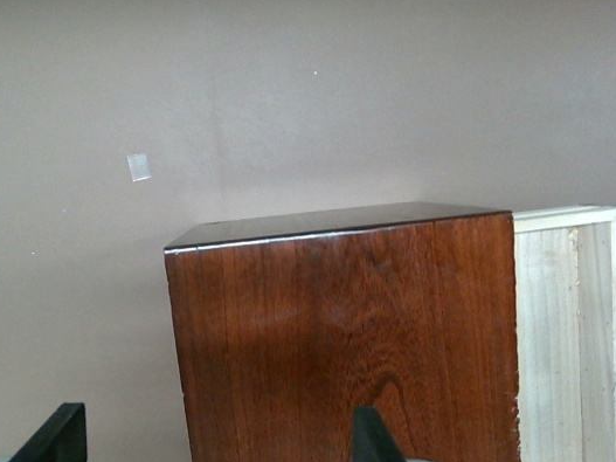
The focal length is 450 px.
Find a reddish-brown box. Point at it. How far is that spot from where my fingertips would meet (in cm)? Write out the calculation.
Where the fingertips would meet: pixel (220, 416), depth ≈ 16.4 cm
Reddish-brown box: pixel (339, 345), depth ≈ 33.8 cm
Ahead = object depth − fingertip depth = 33.8 − 16.4 = 17.4 cm
Right of the fingertips ≈ 7.8 cm
Down from the fingertips ≈ 1.3 cm
Distance = √(ahead² + right² + down²) = √(17.4² + 7.8² + 1.3²) = 19.1 cm
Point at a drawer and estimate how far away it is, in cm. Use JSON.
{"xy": [567, 357], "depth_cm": 43.4}
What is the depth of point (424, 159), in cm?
52.6
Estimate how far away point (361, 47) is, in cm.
51.1
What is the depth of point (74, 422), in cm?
14.2
